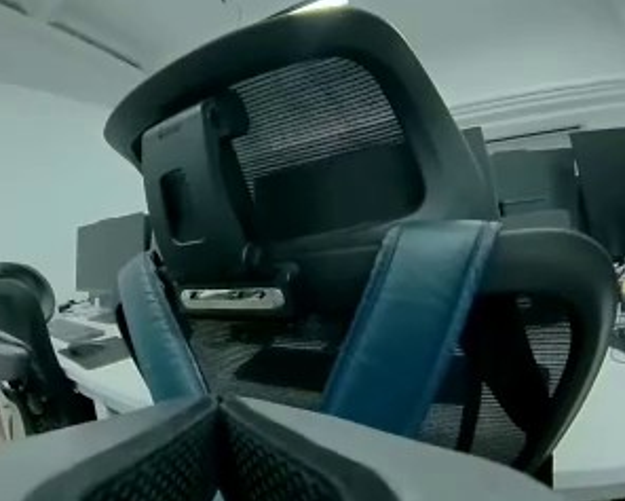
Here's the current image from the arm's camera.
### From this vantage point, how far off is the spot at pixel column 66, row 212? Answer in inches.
78.3 inches

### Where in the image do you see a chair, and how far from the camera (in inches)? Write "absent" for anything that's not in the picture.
column 347, row 220, 9.3 inches

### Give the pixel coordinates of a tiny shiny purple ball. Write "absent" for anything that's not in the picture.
absent

